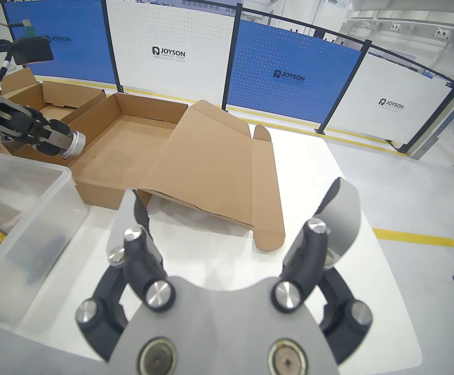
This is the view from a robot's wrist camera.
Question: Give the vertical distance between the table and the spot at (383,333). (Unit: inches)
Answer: Approx. 0.0 inches.

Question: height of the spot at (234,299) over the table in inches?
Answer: Approx. 8.3 inches.

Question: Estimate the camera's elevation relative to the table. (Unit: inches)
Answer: Approx. 11.0 inches.

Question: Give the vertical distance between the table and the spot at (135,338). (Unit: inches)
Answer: Approx. 8.2 inches.

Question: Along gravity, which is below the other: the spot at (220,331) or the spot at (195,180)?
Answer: The spot at (195,180).

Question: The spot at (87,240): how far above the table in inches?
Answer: Approx. 0.0 inches.

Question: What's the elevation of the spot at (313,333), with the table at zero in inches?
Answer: Approx. 8.5 inches.

